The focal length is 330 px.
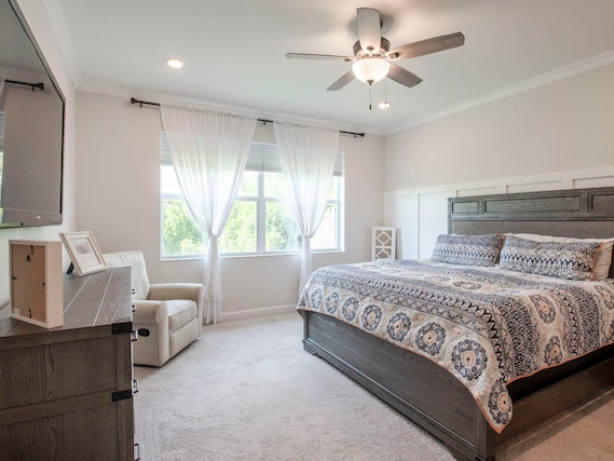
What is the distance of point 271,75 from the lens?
3.20 m

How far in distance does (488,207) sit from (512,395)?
2415 mm

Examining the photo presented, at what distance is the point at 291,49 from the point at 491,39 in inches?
60.9

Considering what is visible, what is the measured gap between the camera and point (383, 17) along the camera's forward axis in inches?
89.1

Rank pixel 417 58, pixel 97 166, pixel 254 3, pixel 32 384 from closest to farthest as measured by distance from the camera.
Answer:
pixel 32 384
pixel 254 3
pixel 417 58
pixel 97 166

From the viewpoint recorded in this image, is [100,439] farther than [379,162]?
No

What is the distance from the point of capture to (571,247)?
2625 mm

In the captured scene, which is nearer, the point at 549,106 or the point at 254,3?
the point at 254,3

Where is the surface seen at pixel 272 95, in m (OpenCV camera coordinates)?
(-0.39, -1.52, 3.74)

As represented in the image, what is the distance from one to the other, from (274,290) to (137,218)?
189 cm

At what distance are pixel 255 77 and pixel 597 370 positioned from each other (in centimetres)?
362

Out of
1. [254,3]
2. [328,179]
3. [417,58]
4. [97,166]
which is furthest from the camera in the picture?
[328,179]

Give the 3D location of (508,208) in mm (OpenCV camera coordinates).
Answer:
(2113, -226, 3485)

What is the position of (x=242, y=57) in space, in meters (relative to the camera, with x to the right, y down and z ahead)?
(-0.56, -1.49, 2.86)

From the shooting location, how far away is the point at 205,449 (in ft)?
5.94

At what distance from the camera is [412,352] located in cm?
201

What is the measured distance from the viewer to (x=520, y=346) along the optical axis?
5.59 feet

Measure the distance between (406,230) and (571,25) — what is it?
2.90m

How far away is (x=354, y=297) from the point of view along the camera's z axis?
253 centimetres

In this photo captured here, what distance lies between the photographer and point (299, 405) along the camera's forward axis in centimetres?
225

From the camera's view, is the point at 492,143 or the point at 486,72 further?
the point at 492,143

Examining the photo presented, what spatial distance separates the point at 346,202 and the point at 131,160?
2.87 m

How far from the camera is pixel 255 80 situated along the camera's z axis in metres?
3.33
